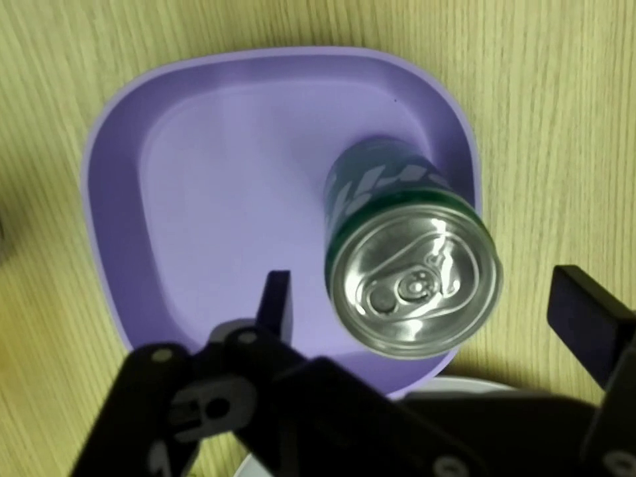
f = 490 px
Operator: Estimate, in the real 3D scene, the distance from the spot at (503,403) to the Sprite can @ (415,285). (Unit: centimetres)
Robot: about 6.0 cm
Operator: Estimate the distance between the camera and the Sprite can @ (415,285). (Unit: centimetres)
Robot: about 15.0 cm
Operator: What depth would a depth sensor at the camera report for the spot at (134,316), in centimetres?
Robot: about 25.0 cm
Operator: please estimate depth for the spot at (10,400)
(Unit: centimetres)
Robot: about 30.6 cm
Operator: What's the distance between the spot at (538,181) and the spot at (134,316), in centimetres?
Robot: about 21.8 cm
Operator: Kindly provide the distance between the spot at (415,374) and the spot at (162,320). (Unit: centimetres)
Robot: about 14.1 cm
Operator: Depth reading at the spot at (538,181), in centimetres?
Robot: about 24.8 cm
